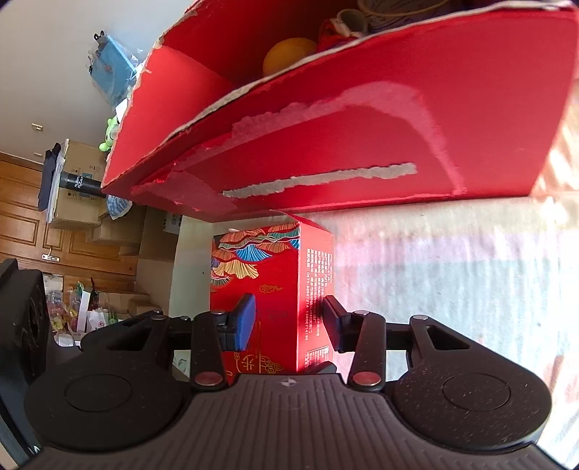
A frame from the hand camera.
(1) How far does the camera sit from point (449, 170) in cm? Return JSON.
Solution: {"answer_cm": 10.6}
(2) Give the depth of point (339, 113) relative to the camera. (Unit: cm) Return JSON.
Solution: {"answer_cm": 7.9}
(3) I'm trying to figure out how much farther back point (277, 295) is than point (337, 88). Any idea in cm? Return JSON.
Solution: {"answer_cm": 6.8}
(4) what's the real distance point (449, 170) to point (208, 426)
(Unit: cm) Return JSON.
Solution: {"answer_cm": 12.8}
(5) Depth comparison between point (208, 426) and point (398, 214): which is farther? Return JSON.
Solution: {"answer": "point (398, 214)"}
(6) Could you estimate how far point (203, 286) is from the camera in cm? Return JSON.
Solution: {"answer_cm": 28.3}
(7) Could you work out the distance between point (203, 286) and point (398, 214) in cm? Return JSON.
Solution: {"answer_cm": 21.4}
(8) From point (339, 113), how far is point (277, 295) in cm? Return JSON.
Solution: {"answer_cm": 9.1}
